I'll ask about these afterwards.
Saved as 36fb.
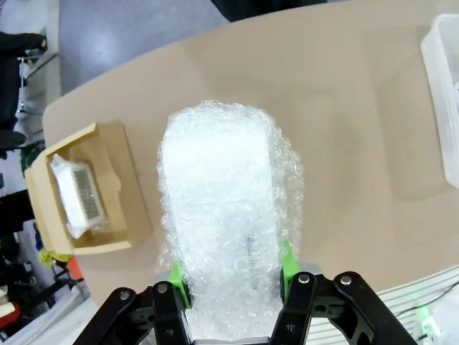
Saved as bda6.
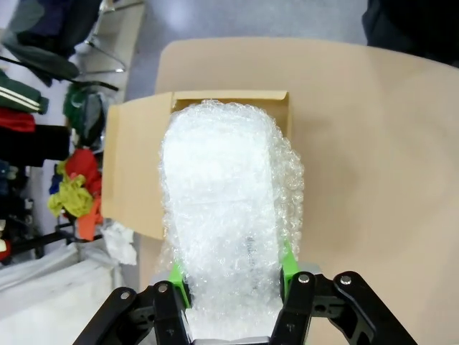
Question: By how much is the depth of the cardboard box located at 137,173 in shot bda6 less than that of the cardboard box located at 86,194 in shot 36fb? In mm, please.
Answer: 73 millimeters

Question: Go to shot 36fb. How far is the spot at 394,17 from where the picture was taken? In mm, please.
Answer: 375 millimeters

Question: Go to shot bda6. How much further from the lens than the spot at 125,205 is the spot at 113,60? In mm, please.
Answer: 1123 millimeters

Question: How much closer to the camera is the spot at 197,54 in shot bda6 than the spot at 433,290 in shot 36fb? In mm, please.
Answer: 77 millimeters

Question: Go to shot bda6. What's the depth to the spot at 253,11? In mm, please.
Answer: 1330 millimeters

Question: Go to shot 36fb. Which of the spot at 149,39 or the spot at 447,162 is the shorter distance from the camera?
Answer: The spot at 447,162

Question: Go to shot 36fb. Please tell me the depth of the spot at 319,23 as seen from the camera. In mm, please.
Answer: 412 millimeters

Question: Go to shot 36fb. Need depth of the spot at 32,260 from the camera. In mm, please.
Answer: 1875 millimeters

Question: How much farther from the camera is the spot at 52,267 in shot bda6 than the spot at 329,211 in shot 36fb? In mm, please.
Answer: 900 millimeters

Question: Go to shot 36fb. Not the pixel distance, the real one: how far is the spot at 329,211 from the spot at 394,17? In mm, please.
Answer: 412 millimeters

